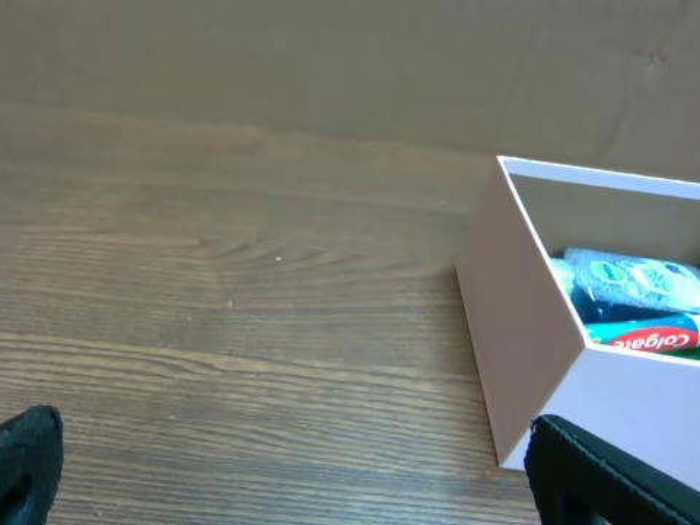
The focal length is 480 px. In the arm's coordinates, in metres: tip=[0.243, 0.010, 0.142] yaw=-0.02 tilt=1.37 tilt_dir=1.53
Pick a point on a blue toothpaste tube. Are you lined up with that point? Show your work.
Blue toothpaste tube: at (674, 333)
Spot straight below the gripper: below the image
Offset right in the image ~ 0.247 m
Offset up in the image ~ 0.154 m
Image right, in the arm's axes = (cos(yaw), sin(yaw)) = (cos(-0.02), sin(-0.02)) = (1.000, -0.020)
Image up, in the arm's axes = (-sin(yaw), cos(yaw)) = (0.020, 1.000)
Move = offset right * image right + offset up * image up = 0.247 * (1.000, -0.020) + 0.154 * (0.020, 1.000) = (0.250, 0.149) m
Goal = tip + move = (0.243, 0.010) + (0.250, 0.149) = (0.493, 0.159) m
Distance to move = sqrt(0.250**2 + 0.149**2) = 0.291 m
Lined up (within 0.02 m)? 0.291 >= 0.02, so no
